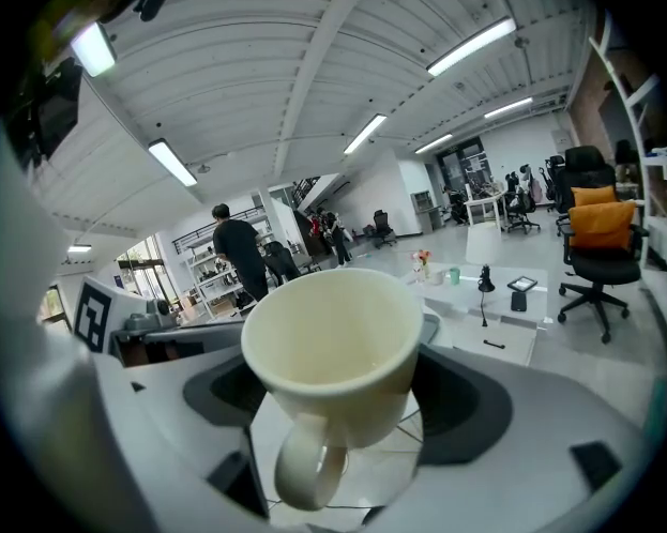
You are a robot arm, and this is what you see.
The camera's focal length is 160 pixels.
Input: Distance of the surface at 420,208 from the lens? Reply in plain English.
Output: As far as I can tell, the surface at 420,208 is 14.2 ft from the camera.
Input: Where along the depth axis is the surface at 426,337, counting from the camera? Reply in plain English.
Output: The surface at 426,337 is at a depth of 1.2 ft.
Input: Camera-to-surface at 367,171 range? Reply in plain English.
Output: In this image, the depth of the surface at 367,171 is roughly 16.0 ft.
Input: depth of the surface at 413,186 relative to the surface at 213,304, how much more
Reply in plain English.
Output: In this image, the surface at 413,186 is behind the surface at 213,304 by roughly 4.2 ft.
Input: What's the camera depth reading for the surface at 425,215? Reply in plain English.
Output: Looking through the camera, the surface at 425,215 is about 13.6 ft away.
